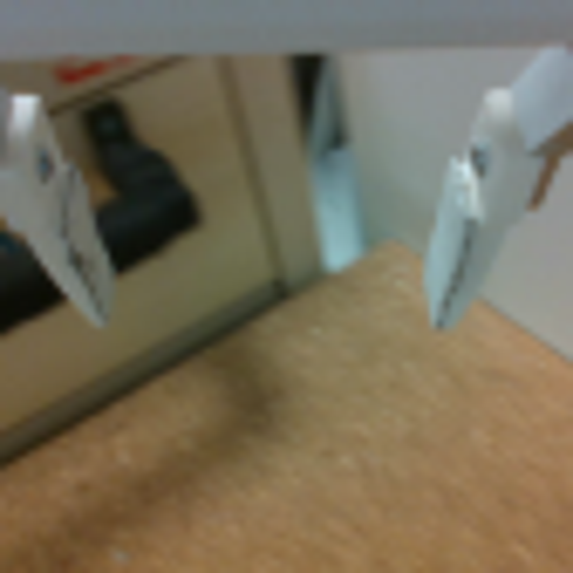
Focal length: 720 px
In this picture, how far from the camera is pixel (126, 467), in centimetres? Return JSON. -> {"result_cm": 40.8}
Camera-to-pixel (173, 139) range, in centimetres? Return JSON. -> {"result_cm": 38.1}
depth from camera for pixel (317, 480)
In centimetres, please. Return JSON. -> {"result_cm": 38.4}
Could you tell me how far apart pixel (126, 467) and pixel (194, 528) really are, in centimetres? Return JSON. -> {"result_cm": 5.9}
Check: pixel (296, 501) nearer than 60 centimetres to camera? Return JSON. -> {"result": true}
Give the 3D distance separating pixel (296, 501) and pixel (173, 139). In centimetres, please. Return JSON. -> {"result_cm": 20.1}
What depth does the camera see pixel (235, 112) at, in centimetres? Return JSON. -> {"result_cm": 39.2}
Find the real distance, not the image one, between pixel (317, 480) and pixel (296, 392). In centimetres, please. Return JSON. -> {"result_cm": 6.1}
